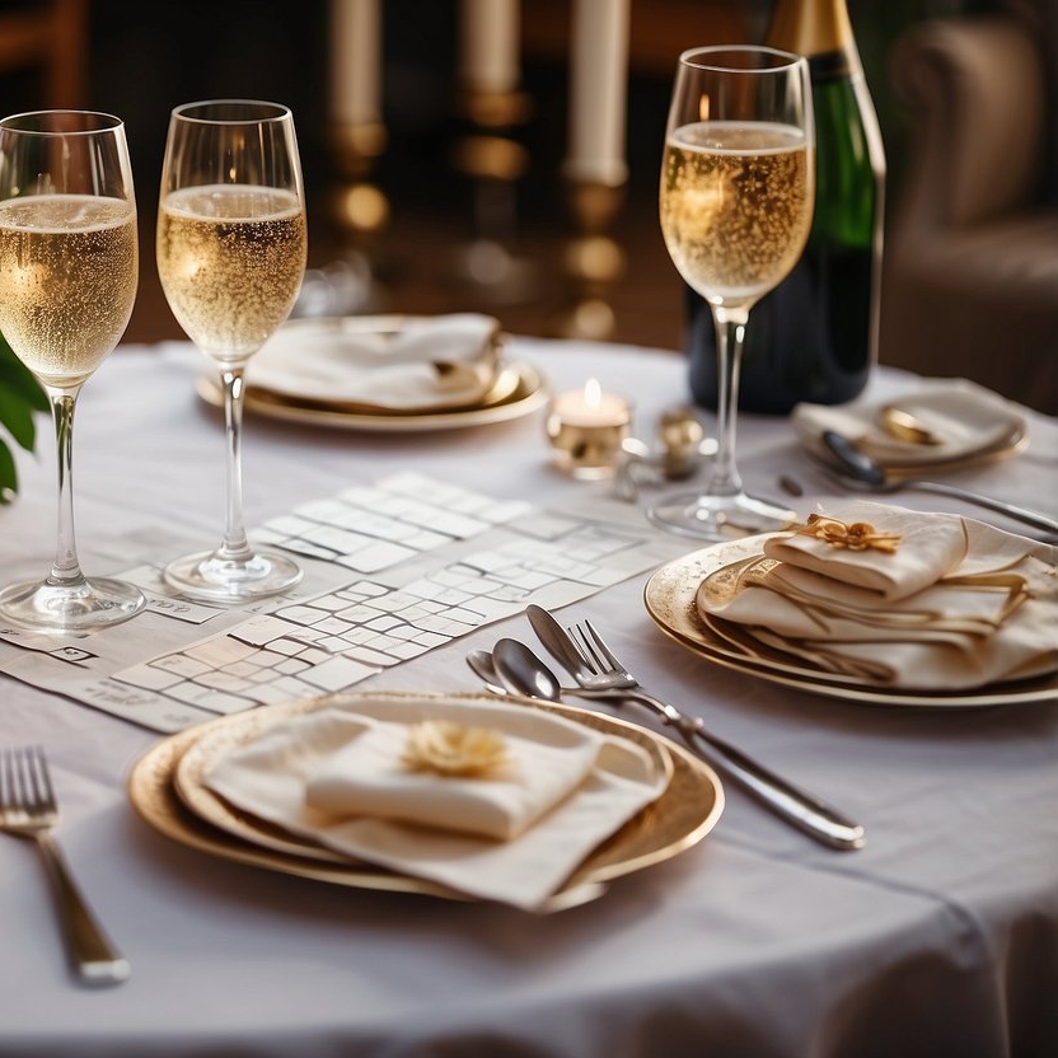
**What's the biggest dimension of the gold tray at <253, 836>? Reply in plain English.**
Best guess, 22.9 centimetres.

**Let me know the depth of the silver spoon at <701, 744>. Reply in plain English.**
The depth is 114.6 centimetres.

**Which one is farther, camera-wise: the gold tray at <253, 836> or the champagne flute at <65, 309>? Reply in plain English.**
The champagne flute is farther.

